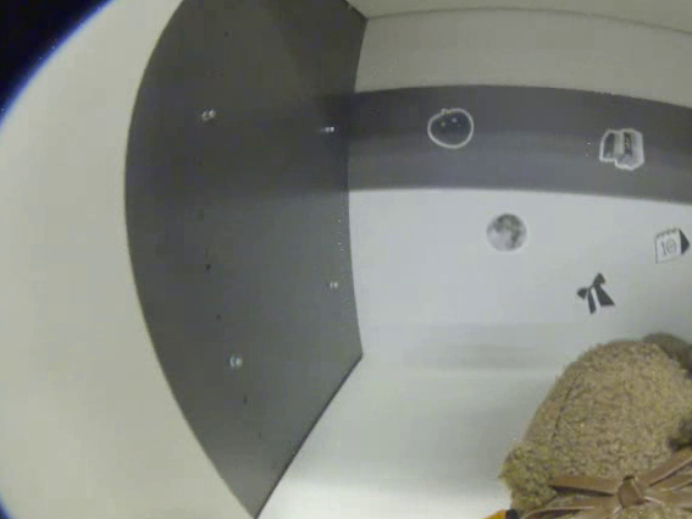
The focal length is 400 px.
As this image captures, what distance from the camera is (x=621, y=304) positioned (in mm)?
327

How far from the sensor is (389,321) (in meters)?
0.433

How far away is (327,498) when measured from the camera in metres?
0.246

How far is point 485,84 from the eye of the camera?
0.335 m

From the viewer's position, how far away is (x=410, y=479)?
0.252 metres

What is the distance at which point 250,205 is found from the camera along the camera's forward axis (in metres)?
0.269

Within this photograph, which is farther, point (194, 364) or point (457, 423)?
point (457, 423)

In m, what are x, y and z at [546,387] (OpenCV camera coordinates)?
(0.198, 0.149, 0.337)

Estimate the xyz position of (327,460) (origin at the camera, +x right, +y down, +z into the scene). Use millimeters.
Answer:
(-30, 183, 289)

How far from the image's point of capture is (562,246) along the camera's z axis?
0.341 m

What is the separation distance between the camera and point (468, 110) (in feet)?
1.139

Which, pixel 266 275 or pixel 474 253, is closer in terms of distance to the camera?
pixel 266 275

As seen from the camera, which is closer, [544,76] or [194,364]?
[194,364]

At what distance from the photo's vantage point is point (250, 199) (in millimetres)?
269

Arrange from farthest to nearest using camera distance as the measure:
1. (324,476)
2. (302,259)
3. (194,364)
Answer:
(302,259)
(324,476)
(194,364)

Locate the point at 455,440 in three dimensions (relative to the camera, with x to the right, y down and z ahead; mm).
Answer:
(83, 173, 288)

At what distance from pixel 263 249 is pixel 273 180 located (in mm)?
59

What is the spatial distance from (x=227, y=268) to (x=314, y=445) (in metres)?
0.189

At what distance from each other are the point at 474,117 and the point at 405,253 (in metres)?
0.171

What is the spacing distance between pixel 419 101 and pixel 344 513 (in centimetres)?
41.0

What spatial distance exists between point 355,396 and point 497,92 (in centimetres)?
37.2

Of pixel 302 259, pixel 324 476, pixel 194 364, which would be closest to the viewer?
pixel 194 364

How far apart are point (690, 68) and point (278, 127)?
393mm
